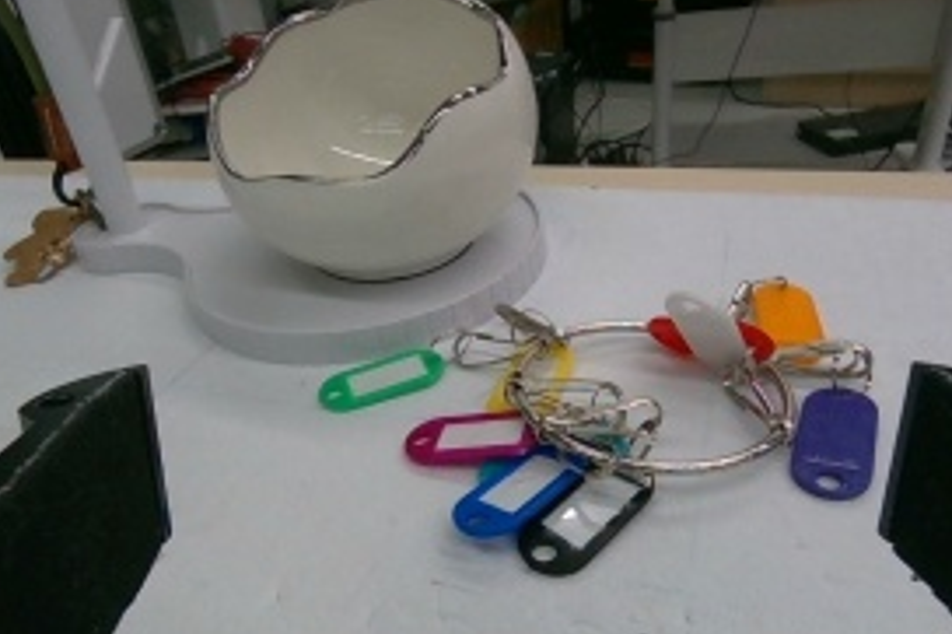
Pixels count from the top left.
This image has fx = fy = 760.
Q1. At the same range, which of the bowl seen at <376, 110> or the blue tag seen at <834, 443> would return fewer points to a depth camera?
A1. the blue tag

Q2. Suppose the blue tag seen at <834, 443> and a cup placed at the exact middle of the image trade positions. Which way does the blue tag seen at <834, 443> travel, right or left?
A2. left

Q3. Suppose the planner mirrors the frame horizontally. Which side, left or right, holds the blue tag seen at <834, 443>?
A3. left

